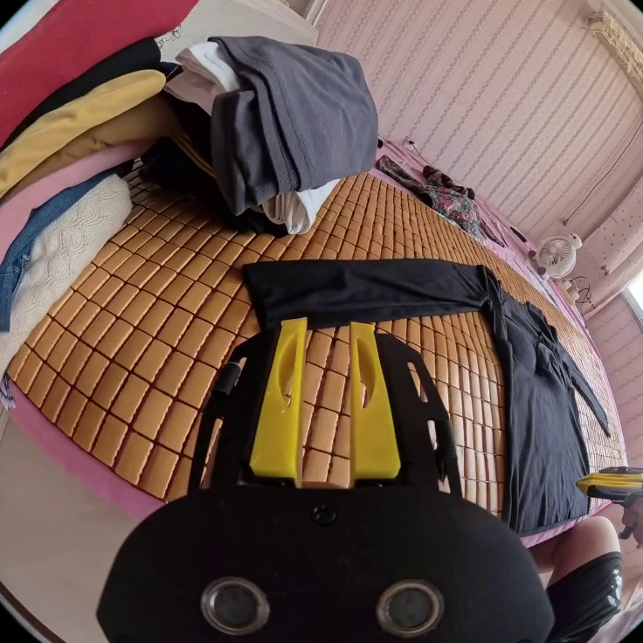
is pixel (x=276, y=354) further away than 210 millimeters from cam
no
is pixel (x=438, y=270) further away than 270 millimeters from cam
yes
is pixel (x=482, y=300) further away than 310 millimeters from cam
yes
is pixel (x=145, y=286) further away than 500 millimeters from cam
no
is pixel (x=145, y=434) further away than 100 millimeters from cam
yes
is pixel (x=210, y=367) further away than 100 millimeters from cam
yes
